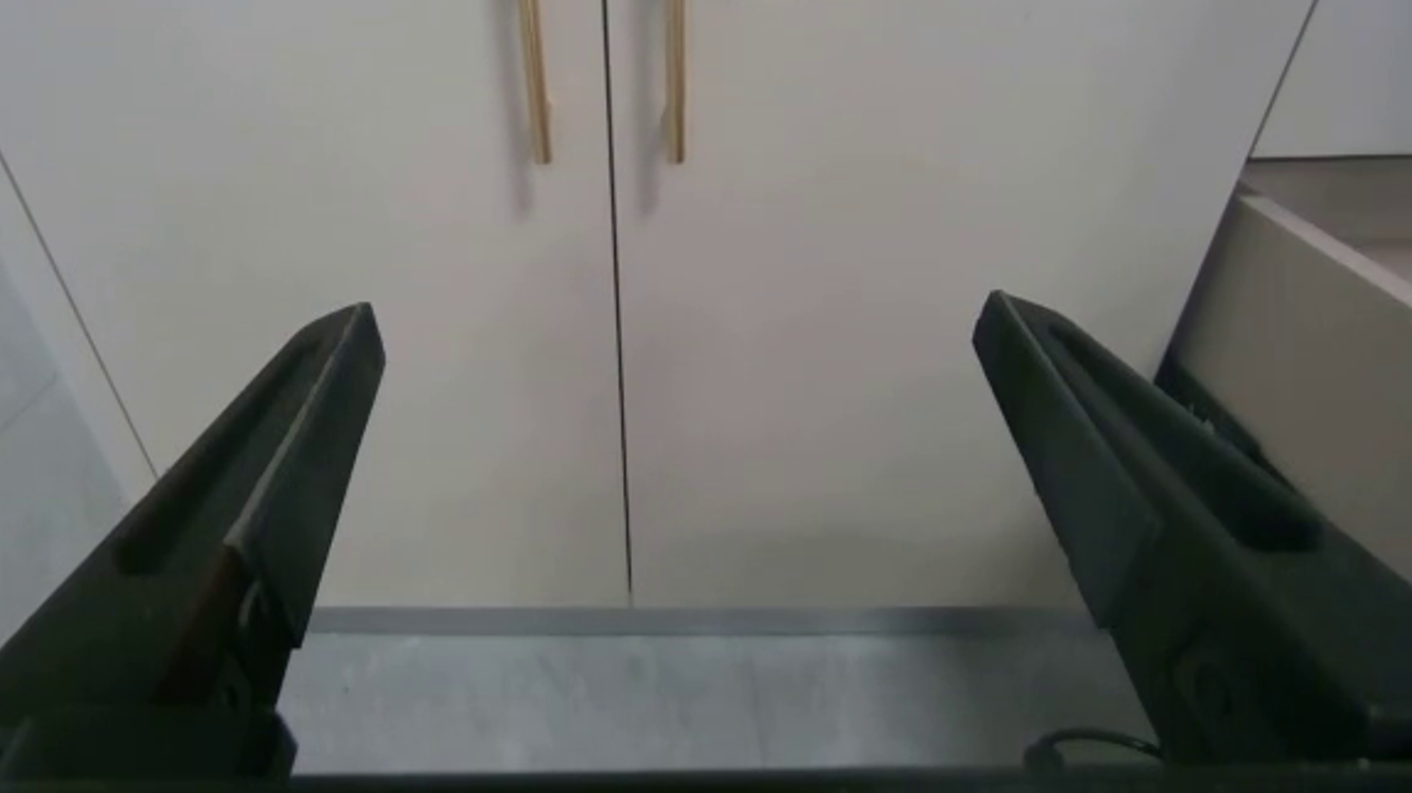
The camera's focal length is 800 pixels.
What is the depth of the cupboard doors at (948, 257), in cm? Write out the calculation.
True size ≈ 40.7 cm
Endpoints: (622, 257), (1202, 257)
Size in pixels = 1202 - 622 = 580 px
Depth = focal length · true size / size in pixels = 800 · 40.7 / 580 = 56.1 cm
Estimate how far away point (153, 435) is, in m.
0.66
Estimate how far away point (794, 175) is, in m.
0.53
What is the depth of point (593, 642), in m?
0.86
